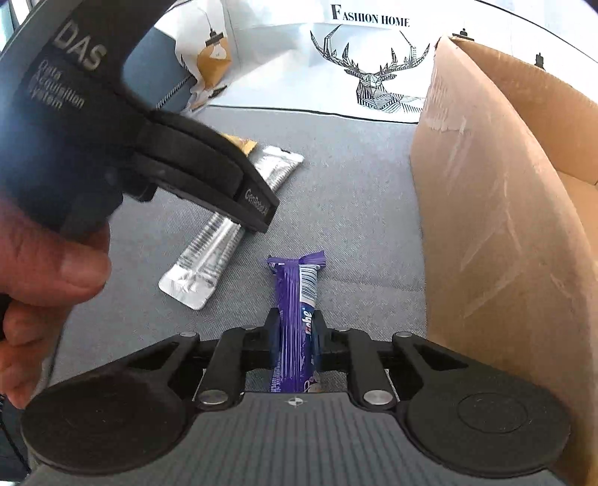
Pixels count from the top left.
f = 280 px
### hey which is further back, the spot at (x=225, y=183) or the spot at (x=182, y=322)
spot at (x=182, y=322)

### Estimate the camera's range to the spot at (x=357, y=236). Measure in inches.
8

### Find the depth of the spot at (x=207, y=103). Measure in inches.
13

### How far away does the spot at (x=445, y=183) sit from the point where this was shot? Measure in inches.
6

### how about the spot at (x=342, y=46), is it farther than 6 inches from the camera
Yes

